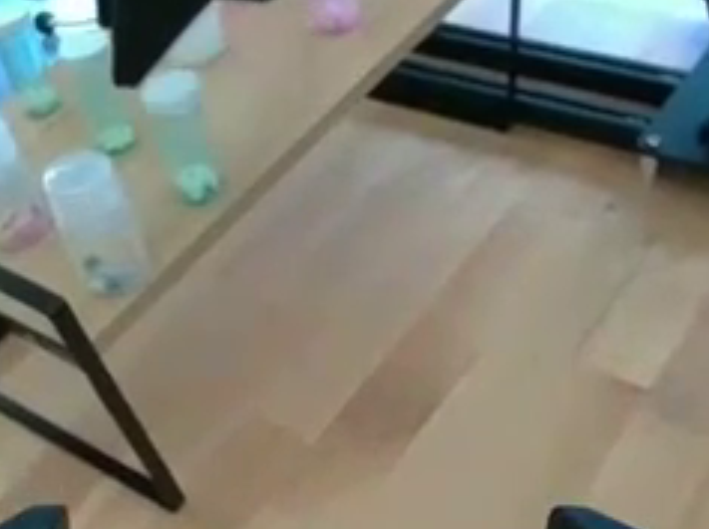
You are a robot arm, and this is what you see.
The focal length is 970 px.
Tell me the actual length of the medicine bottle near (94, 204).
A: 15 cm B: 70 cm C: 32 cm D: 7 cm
D
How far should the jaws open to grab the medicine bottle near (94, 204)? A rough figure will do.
3 cm
